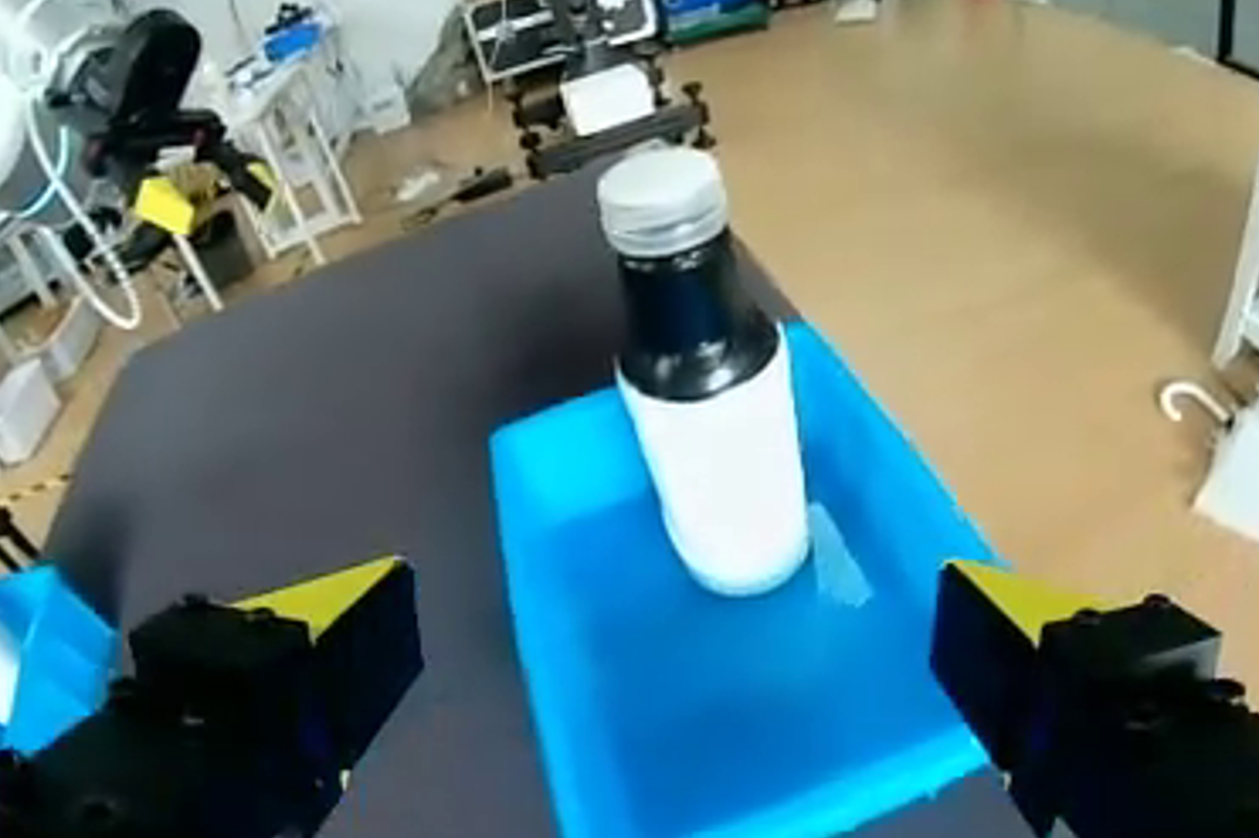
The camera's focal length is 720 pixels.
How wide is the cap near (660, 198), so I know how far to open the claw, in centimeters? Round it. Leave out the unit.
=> 4
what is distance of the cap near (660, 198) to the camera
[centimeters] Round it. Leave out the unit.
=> 22
